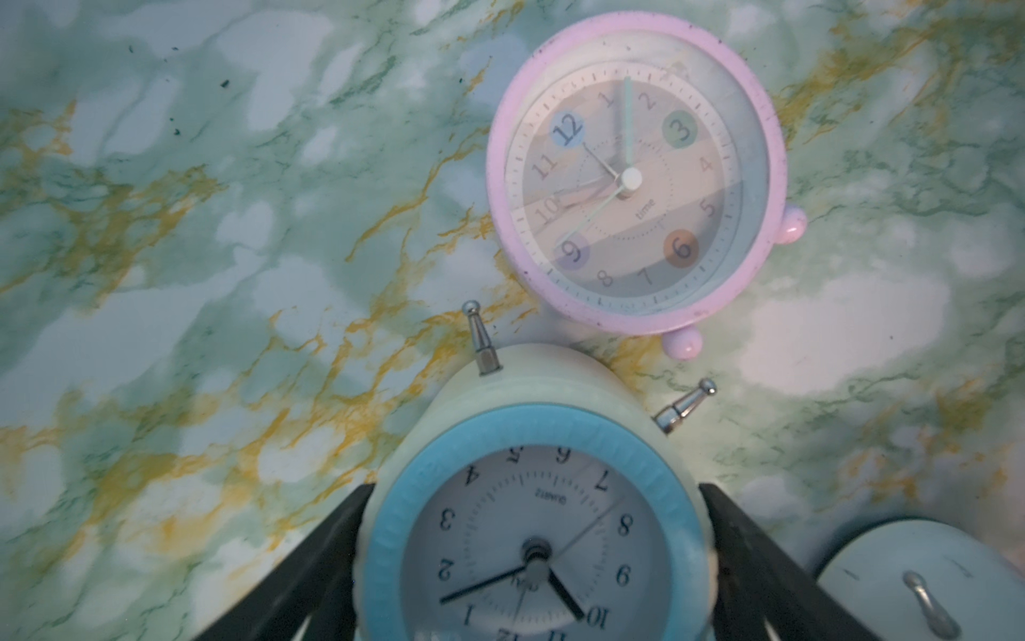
- In a Cartesian frame with y pointing up over the image, would subtracting the y of the pink clock @ column 642, row 215 from the y of the alarm clock @ column 535, row 528 give a negative or positive number?
- Negative
- After mirroring the image left-to-right, which would appear higher, the pink clock @ column 642, row 215 or the alarm clock @ column 535, row 528?
- The pink clock
